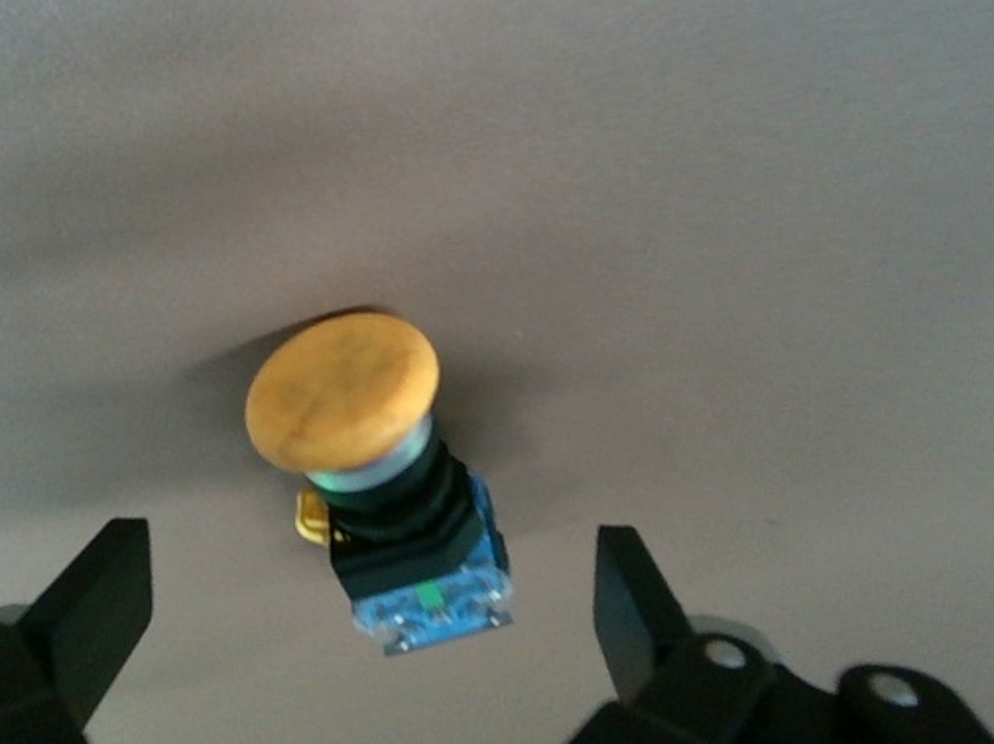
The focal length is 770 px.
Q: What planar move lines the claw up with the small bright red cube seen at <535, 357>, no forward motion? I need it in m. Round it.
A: Not visible
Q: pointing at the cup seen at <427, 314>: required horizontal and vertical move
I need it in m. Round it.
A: Not visible
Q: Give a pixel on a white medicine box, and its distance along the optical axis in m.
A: Not in view
Q: Do you see a button anywhere? Reply YES or NO.
A: YES
